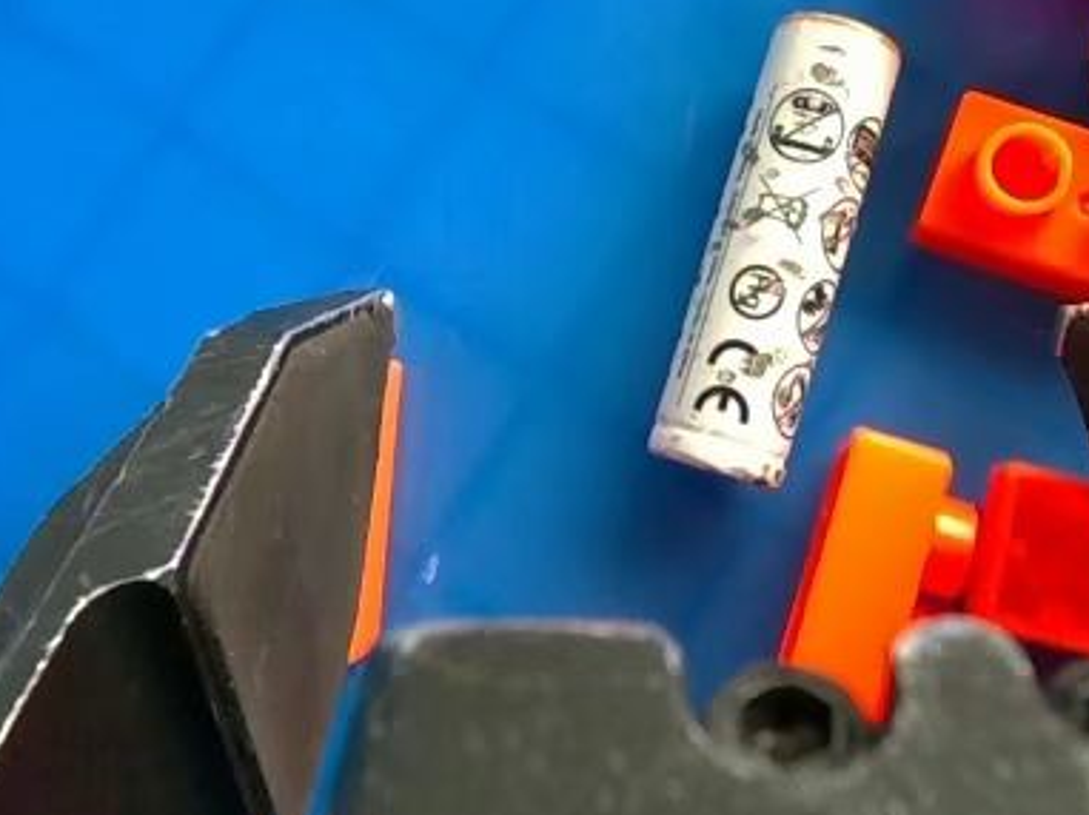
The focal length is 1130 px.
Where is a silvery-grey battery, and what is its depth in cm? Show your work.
Position in the image: (776, 246)
Edge pixels: (713, 468), (848, 18)
Span in the image = √((848 - 713)² + (468 - 18)²) = 470 px
Actual span ≈ 5.0 cm
Depth = focal length × actual span / span in the image = 1130 × 5.0 / 470 = 12.0 cm
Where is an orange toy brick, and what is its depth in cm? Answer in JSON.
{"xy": [1076, 212], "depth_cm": 11.8}
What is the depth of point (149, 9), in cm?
13.7
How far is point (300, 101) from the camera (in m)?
0.134
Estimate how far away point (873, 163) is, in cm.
13.0
